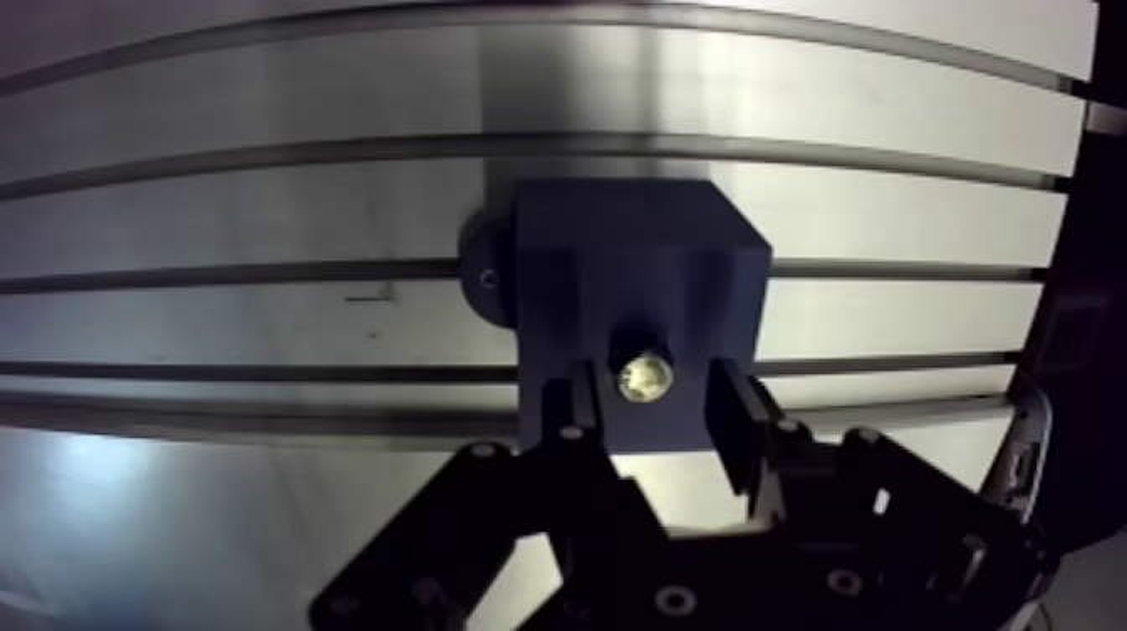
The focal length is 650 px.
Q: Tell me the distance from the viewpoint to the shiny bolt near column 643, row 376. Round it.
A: 7in.
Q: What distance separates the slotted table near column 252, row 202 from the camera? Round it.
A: 9in.
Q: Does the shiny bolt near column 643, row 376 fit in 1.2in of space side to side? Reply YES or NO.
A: YES.
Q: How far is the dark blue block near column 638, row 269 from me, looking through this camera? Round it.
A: 7in.
